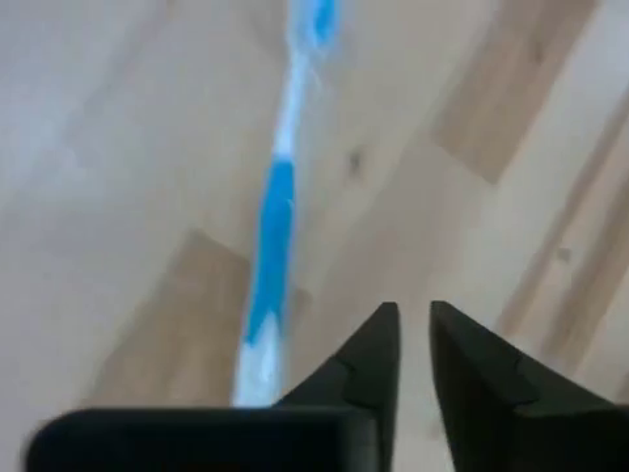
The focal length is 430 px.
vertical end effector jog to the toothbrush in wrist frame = 3.7 centimetres down
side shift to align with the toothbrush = 5.1 centimetres left
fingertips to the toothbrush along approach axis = 2.5 centimetres
